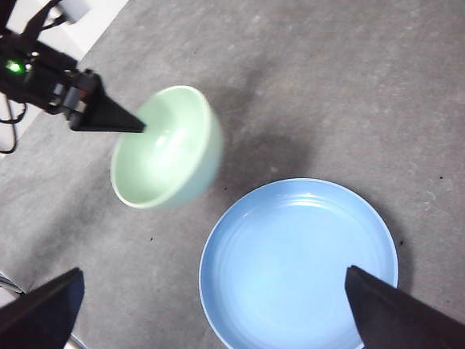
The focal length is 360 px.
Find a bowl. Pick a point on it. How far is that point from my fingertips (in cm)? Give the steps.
Where the fingertips would meet: at (217, 278), depth ≈ 12.3 cm
Bowl: at (164, 148), depth ≈ 43.2 cm
Forward = object depth − fingertip depth = 43.2 − 12.3 = 30.9 cm
Right of the fingertips ≈ -6.1 cm
Down from the fingertips ≈ -8.2 cm
Straight-line distance = √(forward² + right² + down²) = √(30.9² + (-6.1)² + (-8.2)²) = 32.5 cm
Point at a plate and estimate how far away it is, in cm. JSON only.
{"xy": [298, 273], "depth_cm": 37.3}
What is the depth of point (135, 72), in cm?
71.7
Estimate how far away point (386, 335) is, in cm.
9.8
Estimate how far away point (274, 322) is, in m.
0.360
